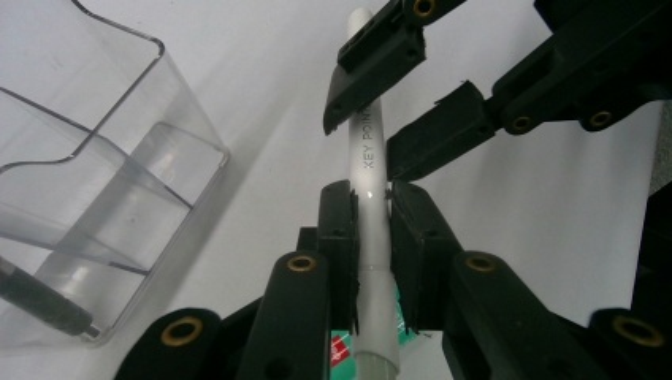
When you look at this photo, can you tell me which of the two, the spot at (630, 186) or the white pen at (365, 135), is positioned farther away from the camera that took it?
The spot at (630, 186).
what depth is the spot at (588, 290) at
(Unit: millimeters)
177 millimeters.
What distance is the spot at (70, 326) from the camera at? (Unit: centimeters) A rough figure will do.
16 centimeters.
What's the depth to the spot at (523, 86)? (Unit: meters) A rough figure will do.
0.12 meters.
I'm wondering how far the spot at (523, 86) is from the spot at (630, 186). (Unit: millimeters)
138 millimeters.
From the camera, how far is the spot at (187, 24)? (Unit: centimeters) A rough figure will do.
25 centimeters.
